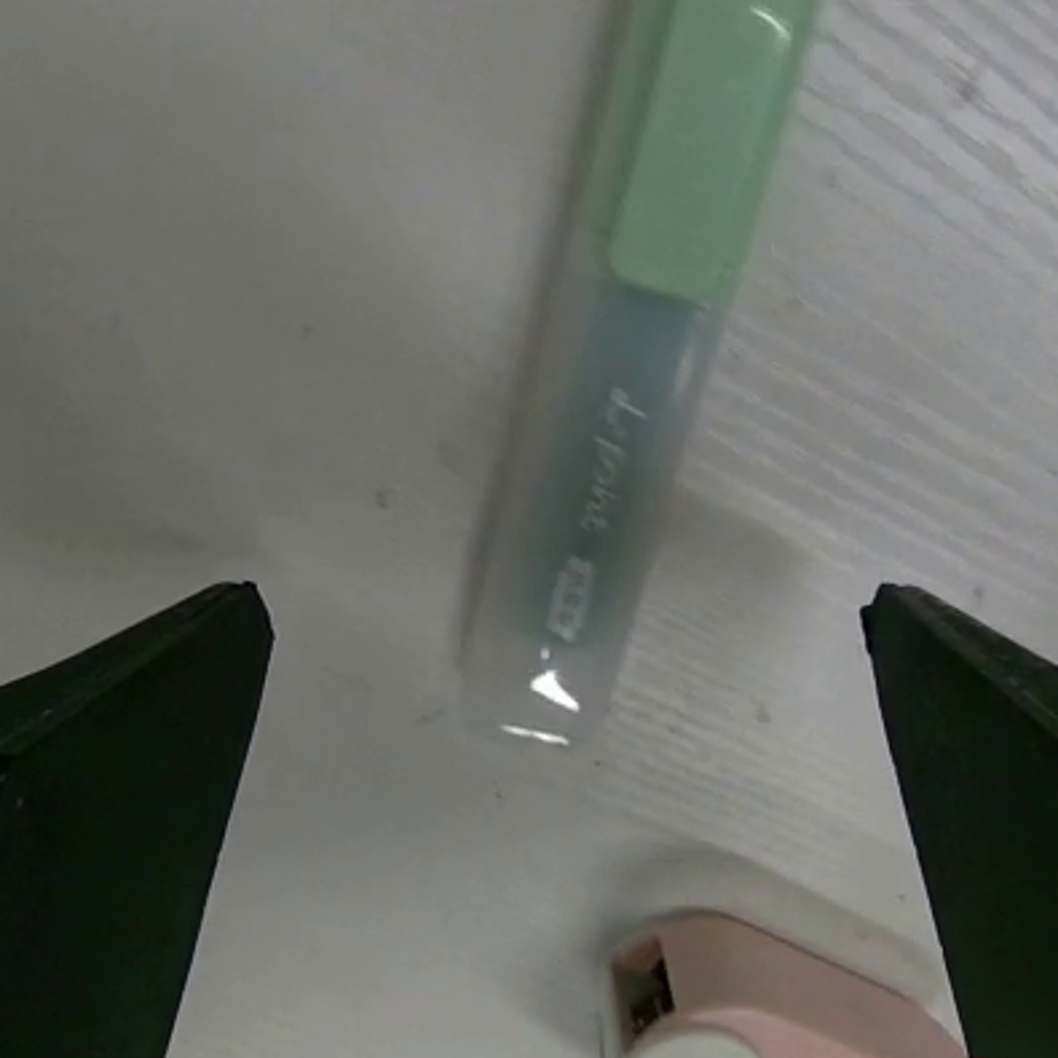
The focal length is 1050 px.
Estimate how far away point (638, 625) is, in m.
0.17
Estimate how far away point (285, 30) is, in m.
0.14
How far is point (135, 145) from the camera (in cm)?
14.1
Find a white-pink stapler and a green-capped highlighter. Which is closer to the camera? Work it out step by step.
White-pink stapler: at (783, 1053), depth ≈ 17.1 cm
Green-capped highlighter: at (649, 344), depth ≈ 14.3 cm
Comparison: 14.3 < 17.1
Closer: green-capped highlighter
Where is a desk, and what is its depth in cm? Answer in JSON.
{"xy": [145, 183], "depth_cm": 14.3}
